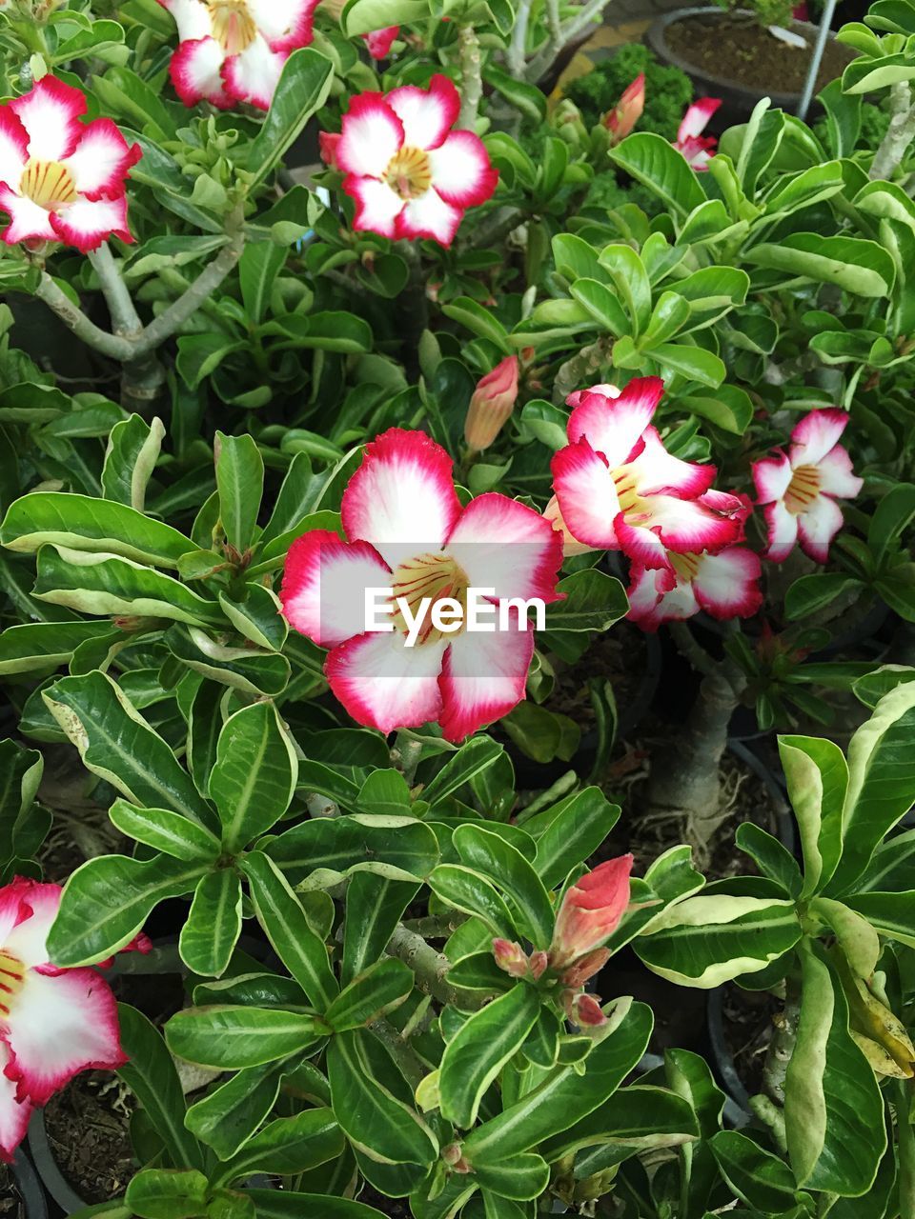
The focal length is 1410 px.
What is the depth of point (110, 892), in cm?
34.4
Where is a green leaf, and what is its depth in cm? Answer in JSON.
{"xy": [831, 1095], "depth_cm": 34.7}
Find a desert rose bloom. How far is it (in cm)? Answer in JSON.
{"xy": [419, 567], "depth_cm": 35.2}
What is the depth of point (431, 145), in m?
0.52
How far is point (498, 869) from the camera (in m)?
0.35
